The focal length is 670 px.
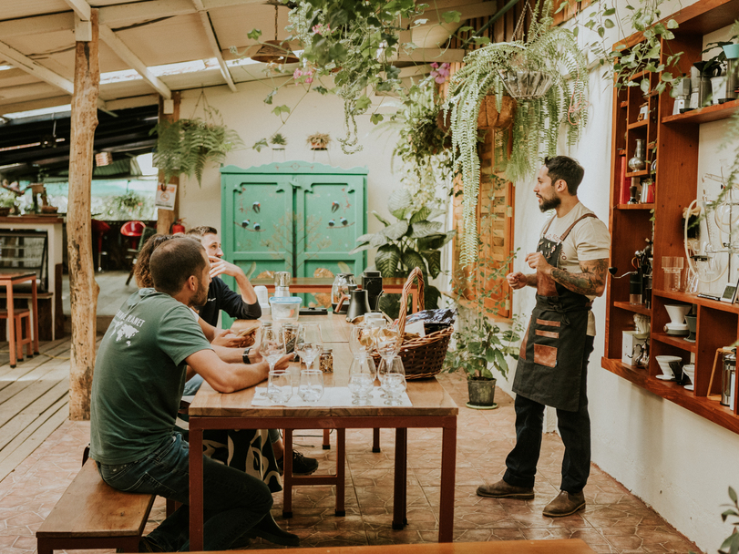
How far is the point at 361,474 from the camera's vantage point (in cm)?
381

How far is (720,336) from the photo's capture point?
2.86 m

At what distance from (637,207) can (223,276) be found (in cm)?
568

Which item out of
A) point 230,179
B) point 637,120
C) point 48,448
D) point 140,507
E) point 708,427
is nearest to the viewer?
point 140,507

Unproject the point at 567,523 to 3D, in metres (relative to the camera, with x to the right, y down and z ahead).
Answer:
(0.93, 1.16, 3.18)

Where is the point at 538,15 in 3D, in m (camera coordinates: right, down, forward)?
(1.20, -1.86, 4.79)

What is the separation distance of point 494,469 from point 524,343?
0.90 metres

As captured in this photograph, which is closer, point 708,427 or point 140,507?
point 140,507

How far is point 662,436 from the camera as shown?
3.25 metres

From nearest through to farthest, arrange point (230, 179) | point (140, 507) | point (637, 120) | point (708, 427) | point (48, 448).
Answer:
point (140, 507), point (708, 427), point (637, 120), point (48, 448), point (230, 179)

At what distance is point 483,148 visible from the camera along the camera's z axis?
6.12 m

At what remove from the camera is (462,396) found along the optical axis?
221 inches

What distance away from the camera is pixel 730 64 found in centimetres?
267

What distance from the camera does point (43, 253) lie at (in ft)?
25.7

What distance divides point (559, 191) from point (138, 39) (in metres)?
4.30

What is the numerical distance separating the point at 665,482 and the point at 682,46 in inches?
79.8

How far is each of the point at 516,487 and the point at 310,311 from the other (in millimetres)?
1518

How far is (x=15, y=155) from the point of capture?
9.51 m

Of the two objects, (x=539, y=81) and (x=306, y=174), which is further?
(x=306, y=174)

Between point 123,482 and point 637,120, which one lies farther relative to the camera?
point 637,120

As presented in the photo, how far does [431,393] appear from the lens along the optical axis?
2.22 m

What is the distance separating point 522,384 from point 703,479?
0.88 meters

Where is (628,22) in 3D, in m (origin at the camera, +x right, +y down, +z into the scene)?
(1.33, -1.31, 3.46)
